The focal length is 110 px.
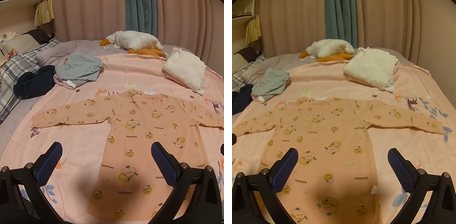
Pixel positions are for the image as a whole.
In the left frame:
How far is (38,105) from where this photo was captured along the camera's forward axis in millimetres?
429

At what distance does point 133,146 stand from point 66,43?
3.827 ft

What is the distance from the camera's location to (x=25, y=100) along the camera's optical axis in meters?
0.48

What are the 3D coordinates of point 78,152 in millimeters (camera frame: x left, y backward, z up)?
(97, -282, -118)

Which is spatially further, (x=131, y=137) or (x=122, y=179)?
(x=131, y=137)

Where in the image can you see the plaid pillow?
(4, 89)

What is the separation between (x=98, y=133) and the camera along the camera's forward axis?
330 millimetres

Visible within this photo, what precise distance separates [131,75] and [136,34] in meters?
0.44

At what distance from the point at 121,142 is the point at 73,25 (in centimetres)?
152.4

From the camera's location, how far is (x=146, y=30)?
3.130 ft

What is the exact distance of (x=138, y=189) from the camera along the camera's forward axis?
0.651 feet

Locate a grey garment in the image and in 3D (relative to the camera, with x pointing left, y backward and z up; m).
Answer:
(80, 69), at (0.184, -0.558, 0.250)

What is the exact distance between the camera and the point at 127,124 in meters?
0.35

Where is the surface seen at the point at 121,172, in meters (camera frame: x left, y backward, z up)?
(-0.025, -0.235, -0.153)

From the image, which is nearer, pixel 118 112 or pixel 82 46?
pixel 118 112

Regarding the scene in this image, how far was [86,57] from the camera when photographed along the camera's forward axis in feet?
1.93

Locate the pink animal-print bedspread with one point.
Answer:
(80, 152)

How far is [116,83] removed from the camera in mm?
538

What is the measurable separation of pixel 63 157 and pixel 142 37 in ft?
2.92

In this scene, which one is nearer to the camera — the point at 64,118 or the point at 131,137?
the point at 131,137
